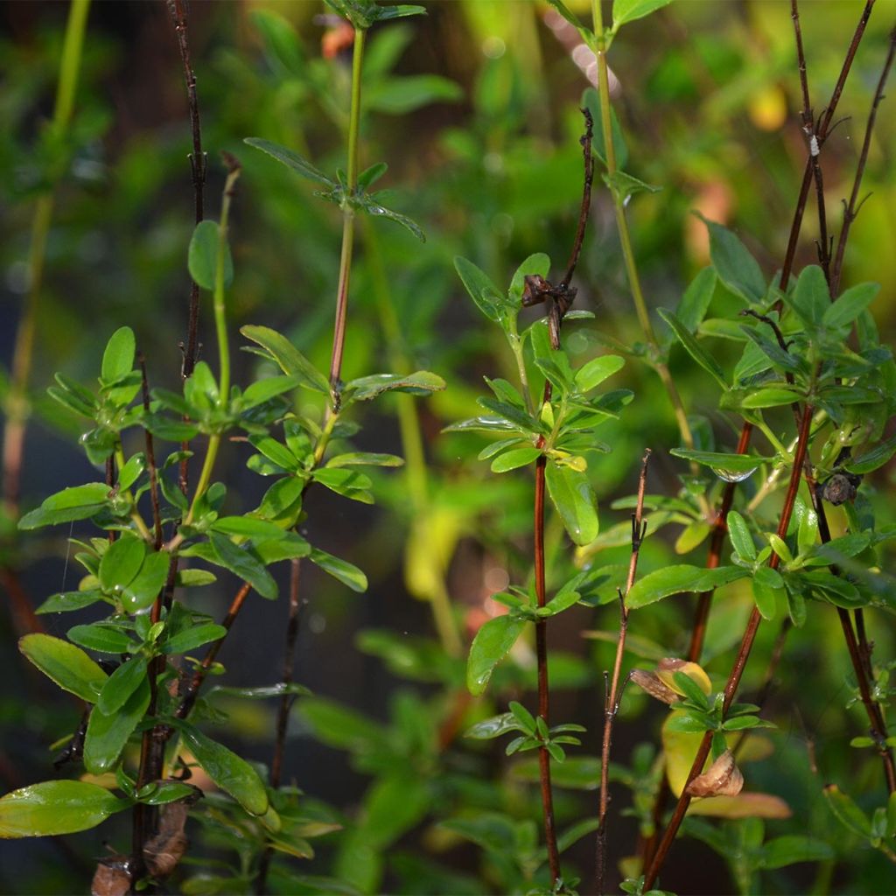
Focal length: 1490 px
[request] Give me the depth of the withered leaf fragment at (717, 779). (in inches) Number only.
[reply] 14.5
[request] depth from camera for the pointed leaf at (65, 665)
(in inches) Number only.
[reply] 14.6
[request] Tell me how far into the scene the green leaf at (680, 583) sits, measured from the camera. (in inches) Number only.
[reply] 14.7
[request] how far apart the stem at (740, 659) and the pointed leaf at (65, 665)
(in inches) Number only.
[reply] 6.6
